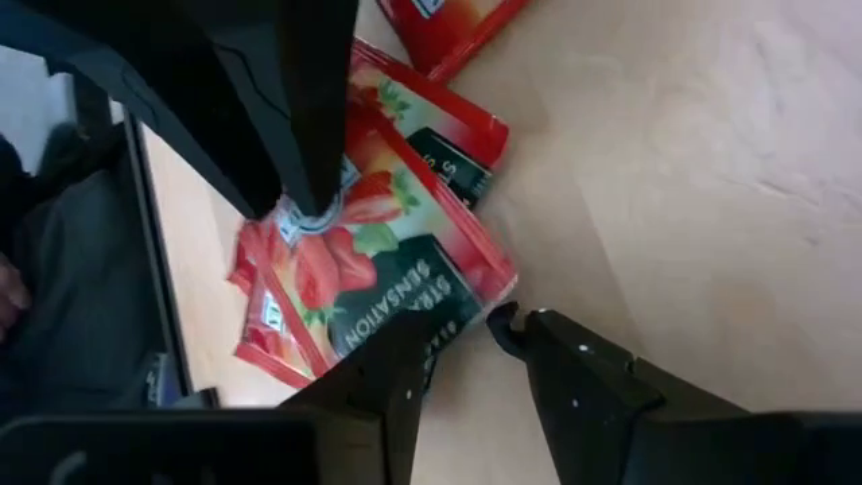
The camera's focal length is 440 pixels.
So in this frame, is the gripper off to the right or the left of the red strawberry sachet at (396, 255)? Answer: right
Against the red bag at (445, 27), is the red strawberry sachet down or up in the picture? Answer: down
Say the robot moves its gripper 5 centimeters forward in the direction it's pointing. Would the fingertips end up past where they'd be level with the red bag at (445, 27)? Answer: yes
